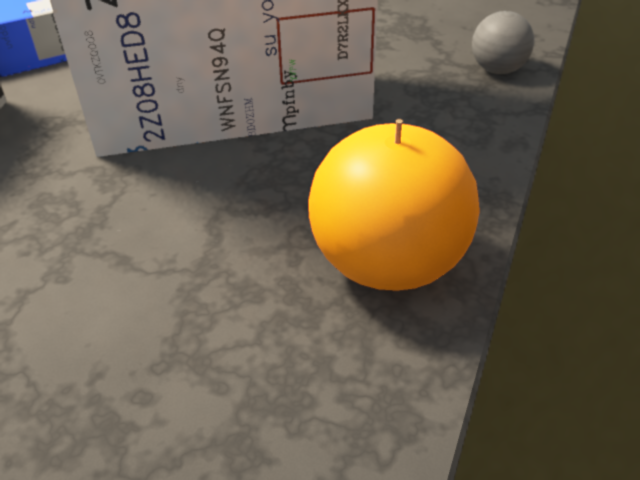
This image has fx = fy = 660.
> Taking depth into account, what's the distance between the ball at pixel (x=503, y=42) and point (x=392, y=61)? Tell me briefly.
About 0.079 metres apart.
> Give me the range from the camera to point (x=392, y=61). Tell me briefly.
The camera is 0.463 metres from point (x=392, y=61).
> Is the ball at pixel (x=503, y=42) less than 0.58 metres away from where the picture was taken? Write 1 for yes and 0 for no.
1
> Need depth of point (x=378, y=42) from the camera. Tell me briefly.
The camera is 0.485 metres from point (x=378, y=42).
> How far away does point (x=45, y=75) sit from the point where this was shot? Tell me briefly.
I'd estimate 0.457 metres.
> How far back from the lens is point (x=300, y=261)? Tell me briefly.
Close to 0.318 metres.
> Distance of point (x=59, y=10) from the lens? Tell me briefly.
0.325 metres, roughly.
